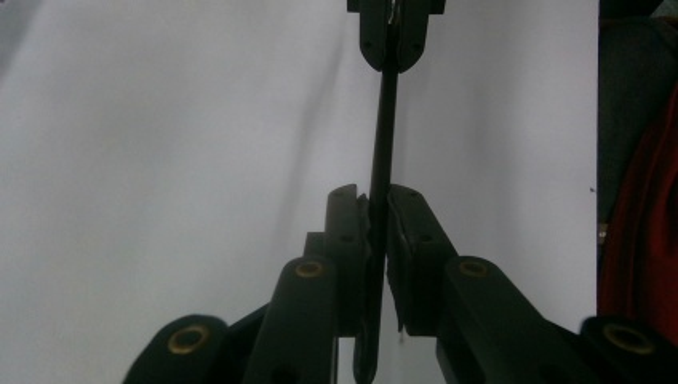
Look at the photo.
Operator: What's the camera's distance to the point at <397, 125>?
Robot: Approximately 6.6 in.
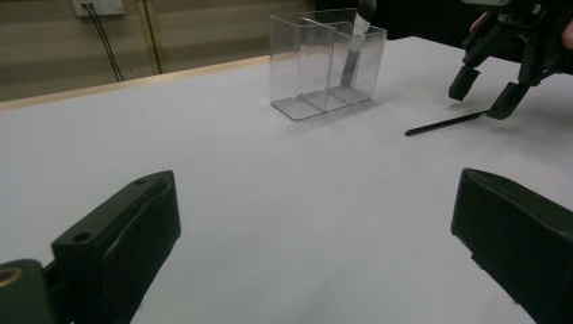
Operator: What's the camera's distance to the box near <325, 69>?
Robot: Approximately 12.2 in.
